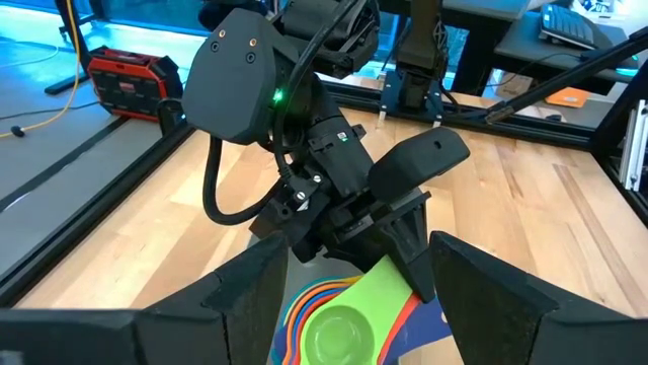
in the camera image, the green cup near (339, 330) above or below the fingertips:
below
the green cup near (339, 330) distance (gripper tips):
14.6cm
